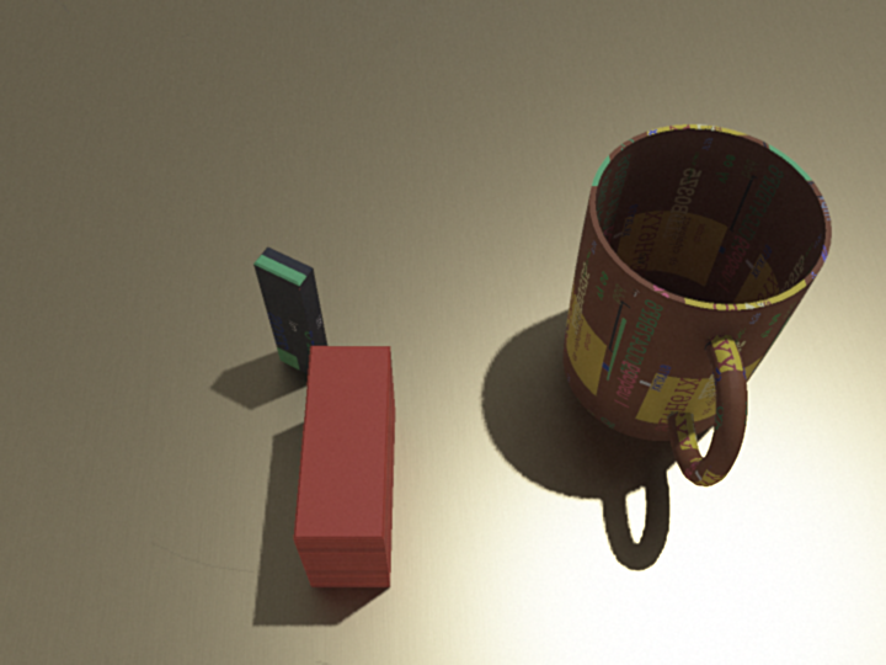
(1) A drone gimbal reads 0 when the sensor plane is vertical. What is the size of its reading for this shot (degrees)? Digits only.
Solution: 57
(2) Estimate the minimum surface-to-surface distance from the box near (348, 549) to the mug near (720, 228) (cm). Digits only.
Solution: 7.2
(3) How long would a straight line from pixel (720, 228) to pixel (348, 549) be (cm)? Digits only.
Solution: 19.4
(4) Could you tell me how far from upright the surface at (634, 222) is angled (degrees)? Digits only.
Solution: 2
